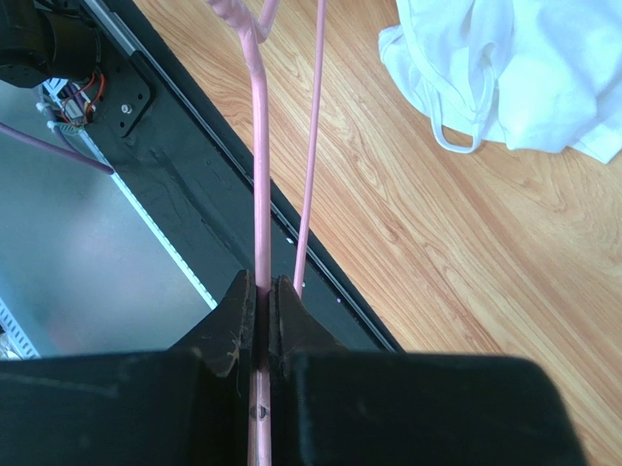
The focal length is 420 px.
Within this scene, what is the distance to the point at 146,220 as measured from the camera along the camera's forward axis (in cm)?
46.0

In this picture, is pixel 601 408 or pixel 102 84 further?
pixel 102 84

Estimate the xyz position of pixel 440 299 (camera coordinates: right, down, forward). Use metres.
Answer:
(0.107, 0.056, 0.362)

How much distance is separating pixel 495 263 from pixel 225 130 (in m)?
0.27

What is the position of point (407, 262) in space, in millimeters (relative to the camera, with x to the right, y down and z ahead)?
(80, 25, 365)

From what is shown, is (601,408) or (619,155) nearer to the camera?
(619,155)

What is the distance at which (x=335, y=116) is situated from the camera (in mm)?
359

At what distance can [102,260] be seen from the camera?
50.2 cm

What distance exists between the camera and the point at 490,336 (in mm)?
354

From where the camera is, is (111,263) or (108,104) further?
(111,263)

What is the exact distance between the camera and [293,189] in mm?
389

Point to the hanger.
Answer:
(258, 146)

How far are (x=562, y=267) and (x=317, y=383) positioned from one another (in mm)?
343

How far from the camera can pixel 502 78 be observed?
0.26m

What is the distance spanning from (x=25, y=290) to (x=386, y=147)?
1.841 feet

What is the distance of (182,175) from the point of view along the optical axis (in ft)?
1.40

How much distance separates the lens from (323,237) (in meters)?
0.39

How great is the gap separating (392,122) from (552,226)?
0.14 m
